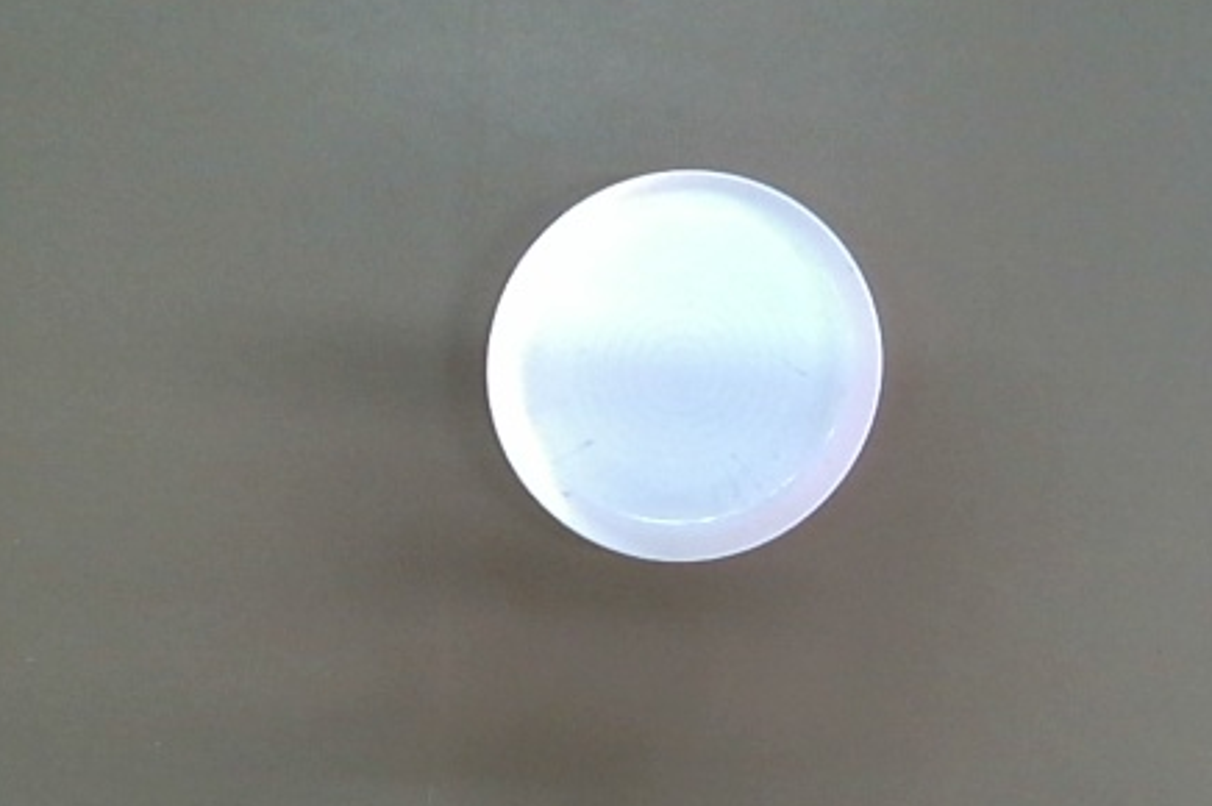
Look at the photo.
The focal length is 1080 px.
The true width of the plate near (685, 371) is 18.5 centimeters.
